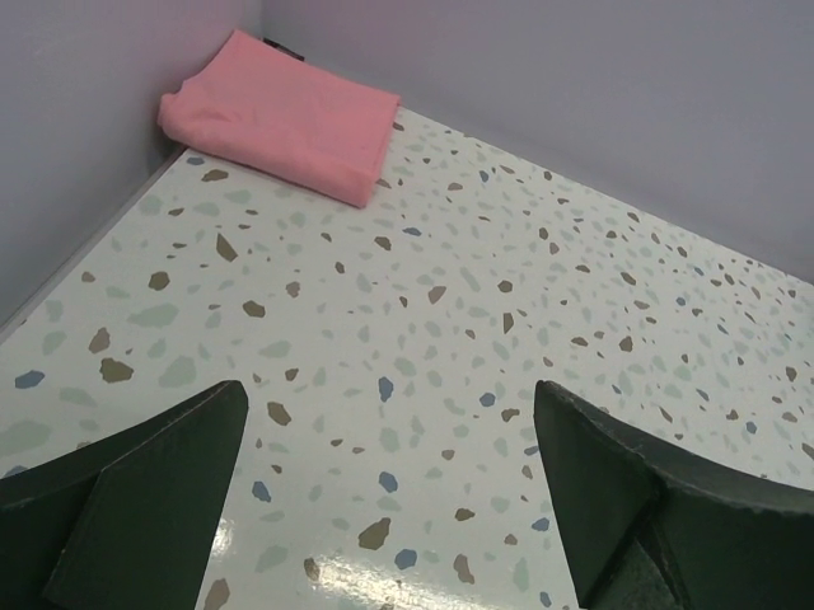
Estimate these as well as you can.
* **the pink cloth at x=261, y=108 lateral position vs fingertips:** 14.6 centimeters to the left.
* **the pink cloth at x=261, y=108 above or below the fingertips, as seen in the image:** Above.
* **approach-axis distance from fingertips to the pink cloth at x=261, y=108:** 40.9 centimeters.
